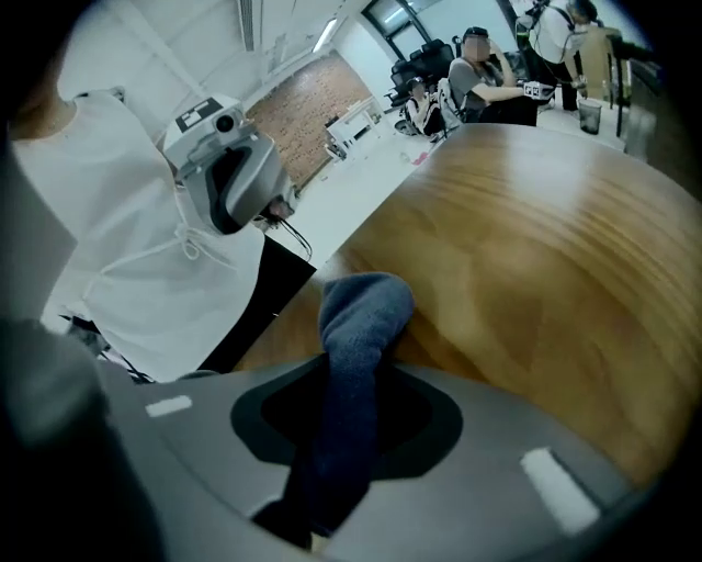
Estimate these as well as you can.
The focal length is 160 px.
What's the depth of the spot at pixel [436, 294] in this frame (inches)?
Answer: Roughly 4.4 inches.
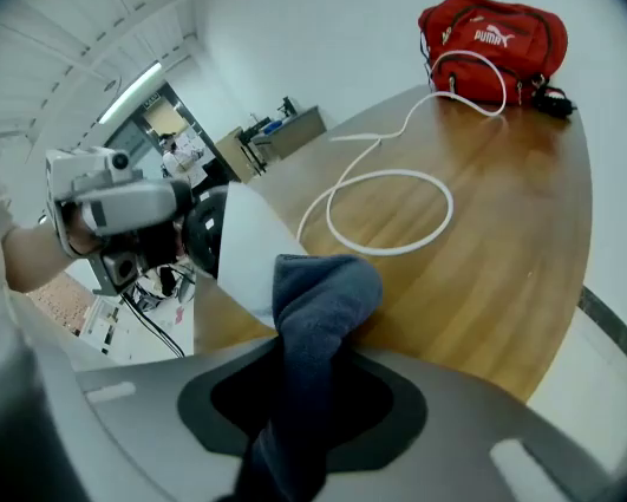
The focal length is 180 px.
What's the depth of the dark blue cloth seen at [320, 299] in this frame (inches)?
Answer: Roughly 3.7 inches.
